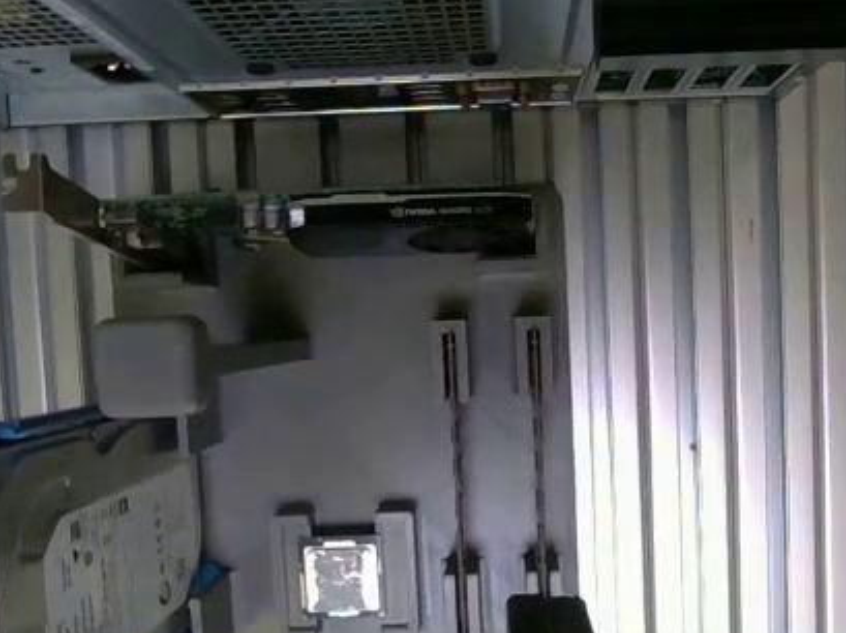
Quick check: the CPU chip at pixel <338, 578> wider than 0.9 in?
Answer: Yes
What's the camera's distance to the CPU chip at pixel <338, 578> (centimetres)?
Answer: 36.5 cm or so.
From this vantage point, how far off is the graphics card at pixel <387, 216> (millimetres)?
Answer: Maybe 291 mm.
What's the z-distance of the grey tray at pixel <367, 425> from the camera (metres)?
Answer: It's about 0.370 m away.
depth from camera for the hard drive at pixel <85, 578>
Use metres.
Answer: Looks like 0.278 m.
